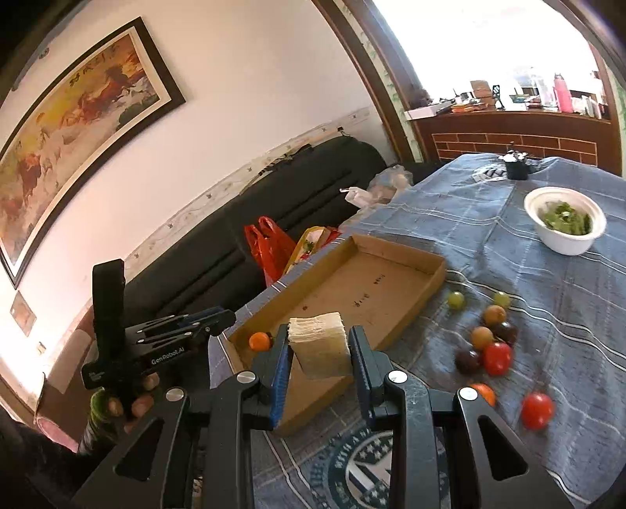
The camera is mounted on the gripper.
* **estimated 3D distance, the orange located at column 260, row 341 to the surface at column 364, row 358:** 11.4 inches
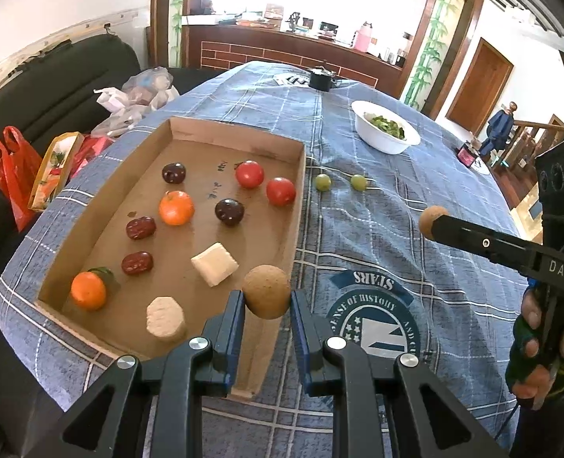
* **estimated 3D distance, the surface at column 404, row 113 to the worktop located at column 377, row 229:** 20.3 inches
